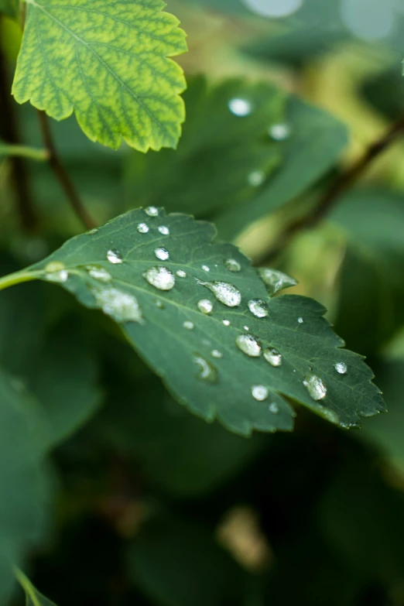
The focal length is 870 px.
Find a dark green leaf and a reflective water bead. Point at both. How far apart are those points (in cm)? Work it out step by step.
Dark green leaf: at (219, 334), depth ~ 10.5 cm
Reflective water bead: at (118, 305), depth ~ 10.3 cm
Offset in the image plane ~ 1.3 cm
Depth offset = 10.5 - 10.3 = 0.2 cm
Straight-line distance = sqrt(offset in the image plane**2 + depth offset**2) = sqrt(1.3**2 + 0.2**2) = 1.3 cm
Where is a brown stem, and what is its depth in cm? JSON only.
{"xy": [63, 174], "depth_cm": 15.0}
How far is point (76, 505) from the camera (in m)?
0.206
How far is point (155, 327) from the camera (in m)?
0.103
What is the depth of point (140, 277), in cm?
10.8
